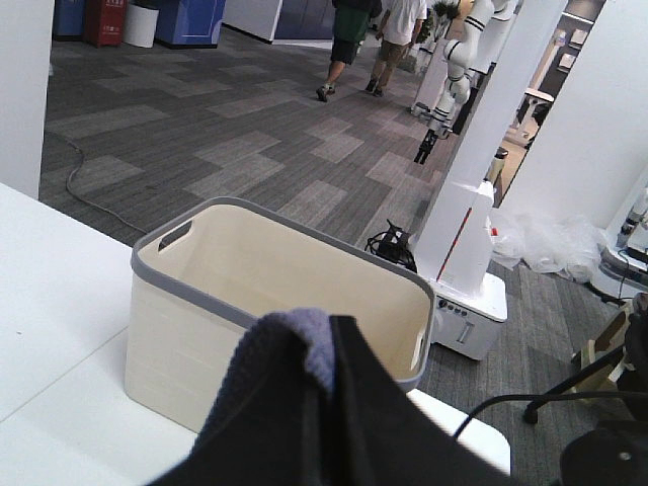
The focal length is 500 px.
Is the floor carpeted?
Yes, it looks carpeted.

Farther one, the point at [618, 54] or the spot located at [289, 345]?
The point at [618, 54], by depth.

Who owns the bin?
Can't tell from the photo.

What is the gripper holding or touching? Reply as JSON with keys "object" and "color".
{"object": "cloth-like item", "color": "greyish purple"}

